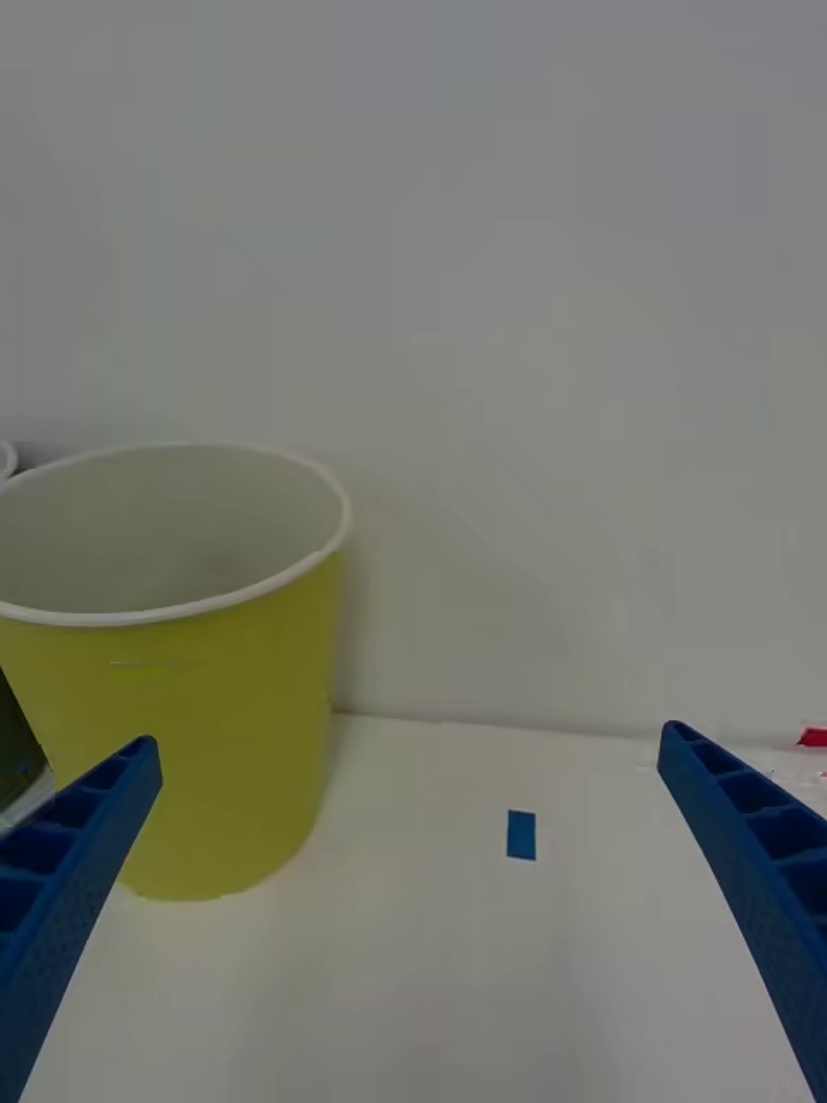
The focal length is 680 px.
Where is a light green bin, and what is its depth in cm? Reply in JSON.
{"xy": [209, 743], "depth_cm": 33.7}
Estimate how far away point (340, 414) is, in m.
0.437
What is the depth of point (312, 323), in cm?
41.0
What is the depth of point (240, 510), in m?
0.451
